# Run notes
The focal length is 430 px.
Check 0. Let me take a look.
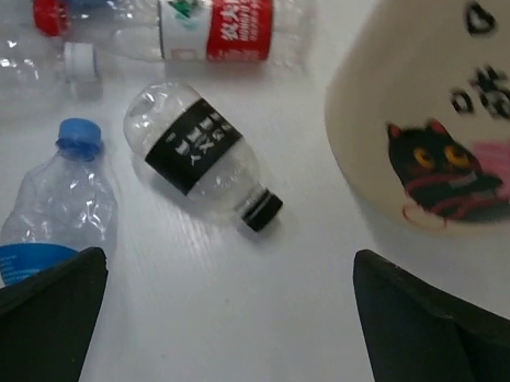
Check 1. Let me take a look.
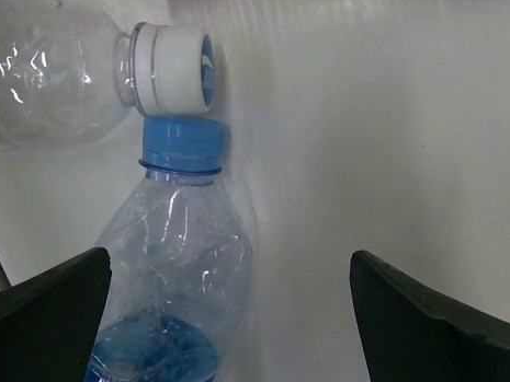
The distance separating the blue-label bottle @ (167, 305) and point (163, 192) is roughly 5.4 cm.
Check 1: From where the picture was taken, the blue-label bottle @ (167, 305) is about 20.1 cm away.
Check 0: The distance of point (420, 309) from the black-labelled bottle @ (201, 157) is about 23.1 cm.
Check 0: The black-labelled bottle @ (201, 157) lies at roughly 30.6 cm from the camera.
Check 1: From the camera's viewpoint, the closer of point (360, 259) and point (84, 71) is point (360, 259).
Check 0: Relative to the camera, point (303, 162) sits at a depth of 37.5 cm.
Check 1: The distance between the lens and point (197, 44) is 14.4 cm.
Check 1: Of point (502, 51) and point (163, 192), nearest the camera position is point (502, 51).
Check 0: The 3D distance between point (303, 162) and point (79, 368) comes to 27.8 cm.
